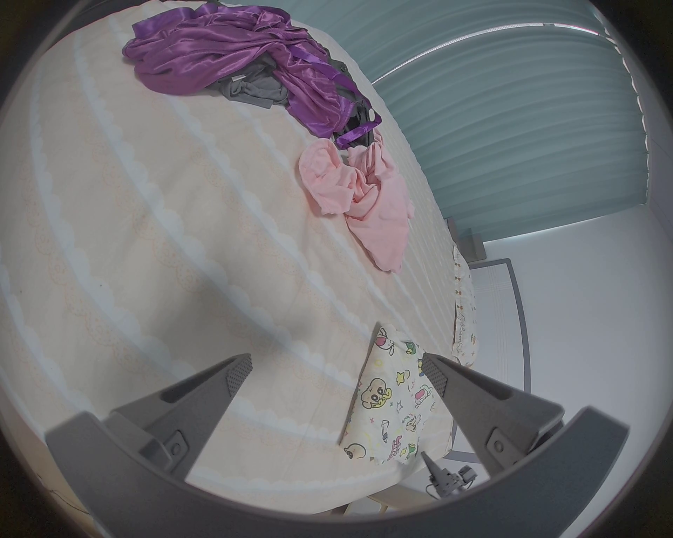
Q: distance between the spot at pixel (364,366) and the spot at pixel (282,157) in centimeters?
31.8 centimetres

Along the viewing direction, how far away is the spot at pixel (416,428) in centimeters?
26.7 centimetres

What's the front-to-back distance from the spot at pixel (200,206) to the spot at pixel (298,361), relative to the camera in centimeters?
4.6 centimetres

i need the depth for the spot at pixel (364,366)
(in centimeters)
25.3 centimetres

